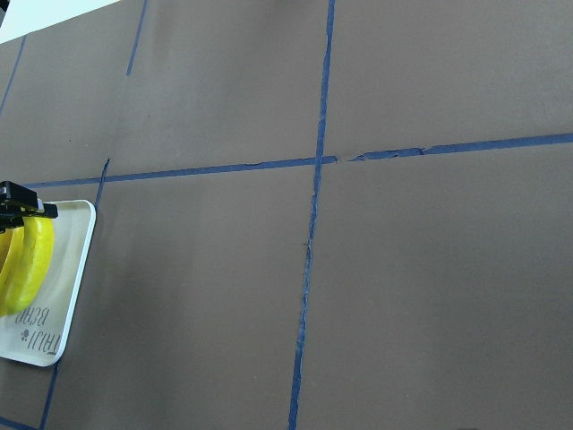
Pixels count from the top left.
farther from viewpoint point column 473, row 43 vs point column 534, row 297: point column 473, row 43
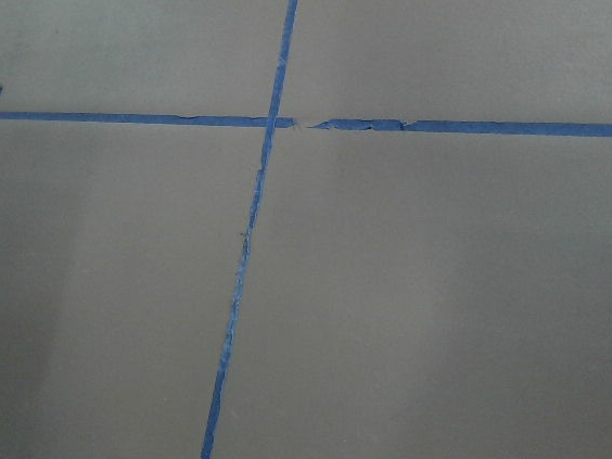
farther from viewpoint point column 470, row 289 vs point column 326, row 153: point column 326, row 153
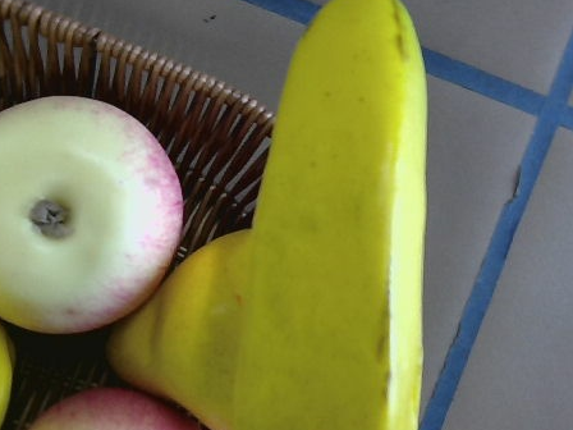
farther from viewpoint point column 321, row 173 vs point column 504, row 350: point column 504, row 350
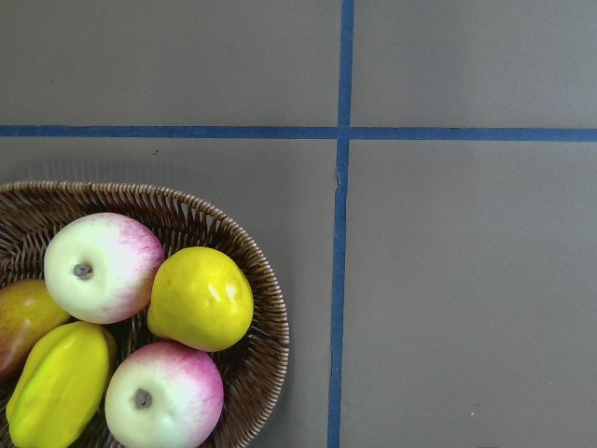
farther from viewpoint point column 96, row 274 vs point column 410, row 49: point column 410, row 49
